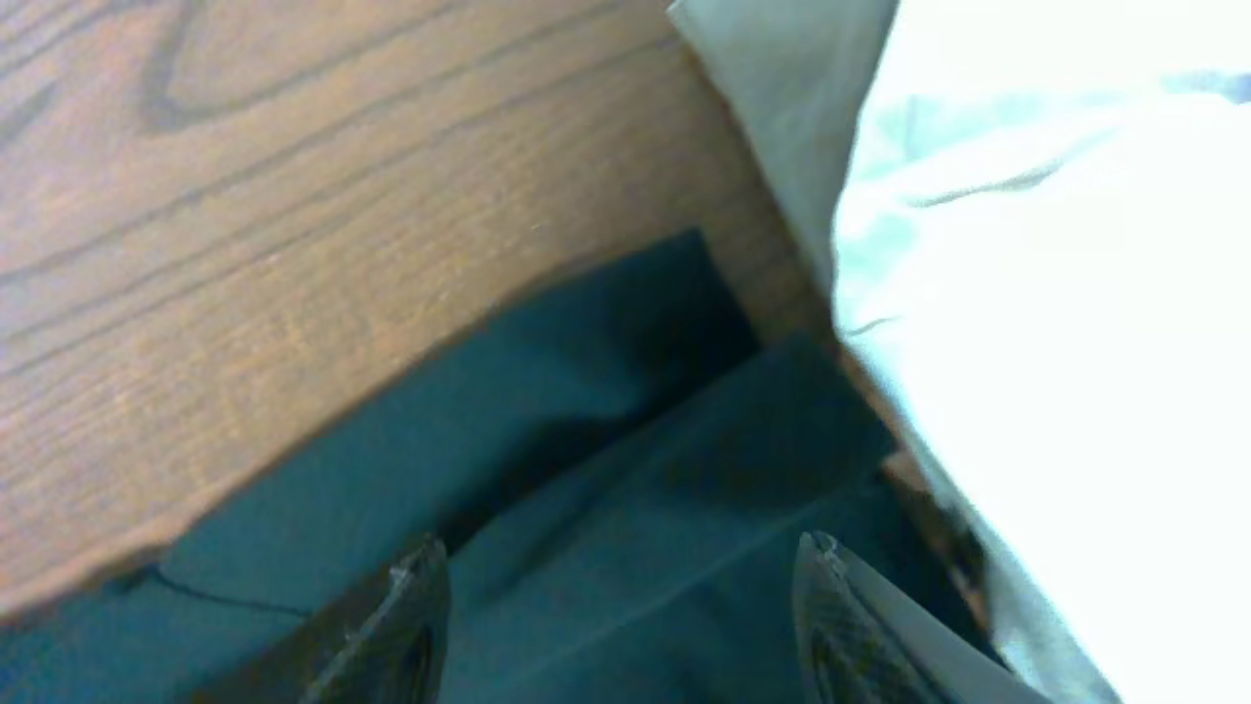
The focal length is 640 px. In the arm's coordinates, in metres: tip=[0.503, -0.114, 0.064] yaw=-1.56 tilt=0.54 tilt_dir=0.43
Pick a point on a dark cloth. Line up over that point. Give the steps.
Dark cloth: pixel (618, 452)
Spot straight below the gripper: (683, 503)
Gap right in the image ≈ -0.018 m
Gap up in the image ≈ 0.011 m
Image right, in the arm's axes = (cos(yaw), sin(yaw)) = (cos(-1.56), sin(-1.56)) = (0.011, -1.000)
Image up, in the arm's axes = (-sin(yaw), cos(yaw)) = (1.000, 0.011)
Move = gap right * image right + gap up * image up = -0.018 * (0.011, -1.000) + 0.011 * (1.000, 0.011) = (0.011, 0.018) m
New position = tip + move = (0.503, -0.114) + (0.011, 0.018) = (0.514, -0.096) m
Length of the move = sqrt(0.011^2 + 0.018^2) = 0.021 m
Lined up to begin with (within 0.02 m)? 0.021 >= 0.02, so no
